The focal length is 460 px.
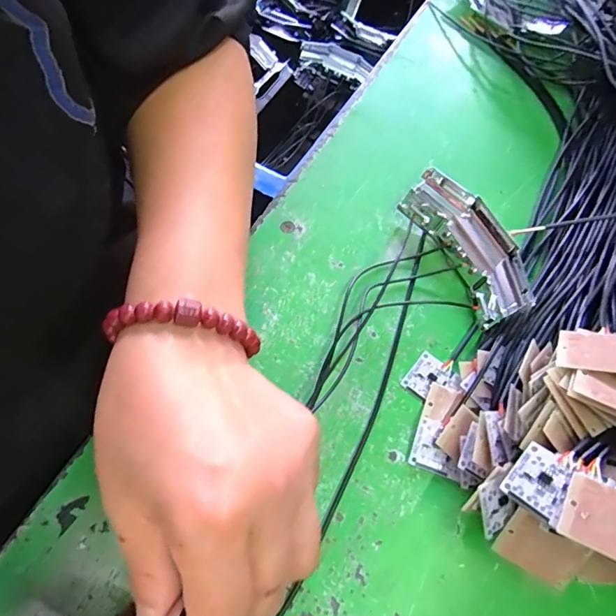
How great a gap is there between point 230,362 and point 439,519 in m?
0.13

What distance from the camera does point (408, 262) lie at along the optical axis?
0.932 feet

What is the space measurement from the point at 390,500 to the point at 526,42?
13.53 inches

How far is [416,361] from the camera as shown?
25.8 centimetres

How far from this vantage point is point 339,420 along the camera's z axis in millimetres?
246

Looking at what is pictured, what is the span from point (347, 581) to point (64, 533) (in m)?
0.14

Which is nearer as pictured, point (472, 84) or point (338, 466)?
point (338, 466)

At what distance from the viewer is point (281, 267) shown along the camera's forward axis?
284 mm

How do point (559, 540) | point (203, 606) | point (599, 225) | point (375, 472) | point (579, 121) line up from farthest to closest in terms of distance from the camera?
point (579, 121) > point (599, 225) > point (375, 472) > point (559, 540) > point (203, 606)

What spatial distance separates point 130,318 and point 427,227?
0.624 ft

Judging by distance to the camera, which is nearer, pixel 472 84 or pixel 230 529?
pixel 230 529

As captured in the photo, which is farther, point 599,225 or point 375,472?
point 599,225

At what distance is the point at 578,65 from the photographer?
325 millimetres

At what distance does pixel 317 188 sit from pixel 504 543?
23.1cm

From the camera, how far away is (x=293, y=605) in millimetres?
211

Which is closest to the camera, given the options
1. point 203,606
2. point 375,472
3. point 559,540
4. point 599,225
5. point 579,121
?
point 203,606

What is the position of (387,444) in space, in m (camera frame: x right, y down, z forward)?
(0.042, 0.072, 0.241)

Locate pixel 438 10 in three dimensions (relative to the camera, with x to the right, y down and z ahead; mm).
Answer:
(111, -252, 387)

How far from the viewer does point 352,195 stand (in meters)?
0.31

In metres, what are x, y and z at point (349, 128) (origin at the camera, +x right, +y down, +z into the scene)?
(0.031, -0.133, 0.340)

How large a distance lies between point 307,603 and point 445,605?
0.210 feet

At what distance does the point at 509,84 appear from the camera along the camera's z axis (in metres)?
0.35

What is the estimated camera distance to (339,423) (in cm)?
24.5
